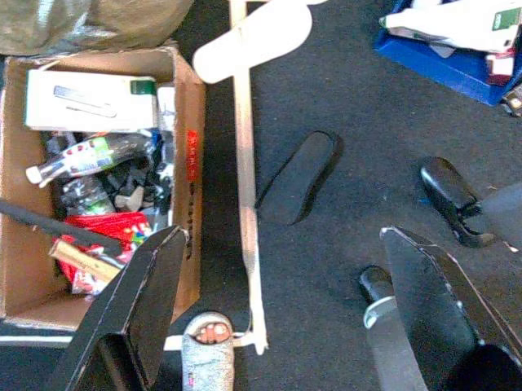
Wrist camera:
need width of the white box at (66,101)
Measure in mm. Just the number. 113
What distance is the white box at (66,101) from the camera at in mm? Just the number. 596
